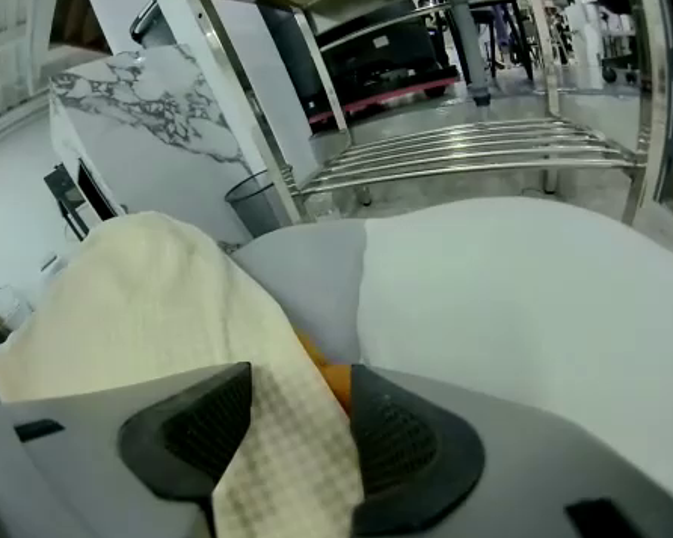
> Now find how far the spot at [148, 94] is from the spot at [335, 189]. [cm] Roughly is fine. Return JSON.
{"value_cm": 59}
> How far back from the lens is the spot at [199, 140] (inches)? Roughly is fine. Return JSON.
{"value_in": 22}
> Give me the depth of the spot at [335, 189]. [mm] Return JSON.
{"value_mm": 459}
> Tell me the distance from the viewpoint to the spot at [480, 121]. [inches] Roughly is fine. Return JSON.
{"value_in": 21}
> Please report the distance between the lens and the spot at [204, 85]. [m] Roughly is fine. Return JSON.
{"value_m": 0.52}
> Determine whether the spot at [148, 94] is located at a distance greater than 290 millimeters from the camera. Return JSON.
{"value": true}
